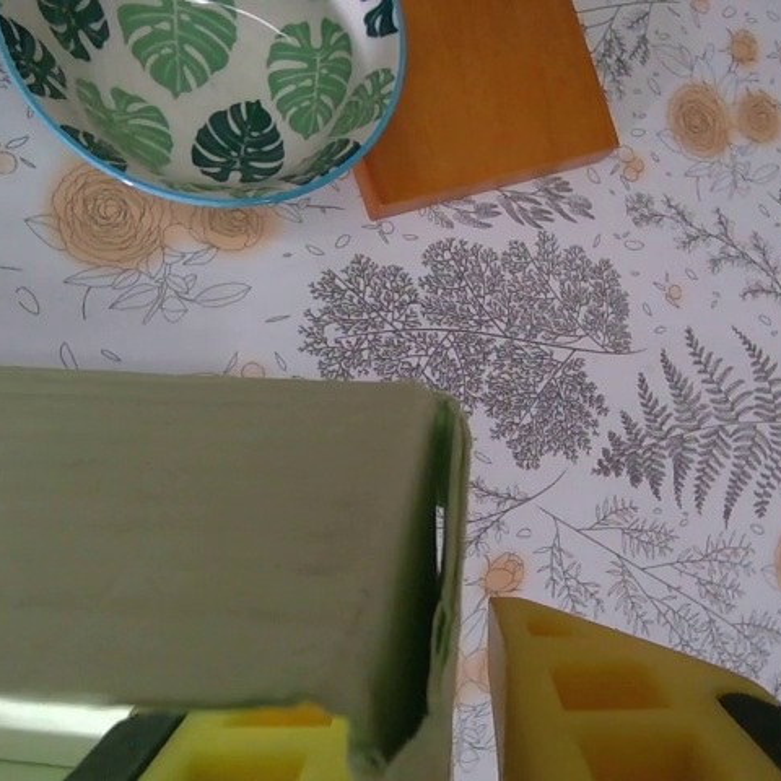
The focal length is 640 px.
Say someone nudges the leaf-patterned bowl located at (194, 82) straight toward the middle of the picture. Would it slide left or right? right
Which side edge of the image, left or right, would the leaf-patterned bowl located at (194, 82) reach first if pushed sideways along the shortest route out? left
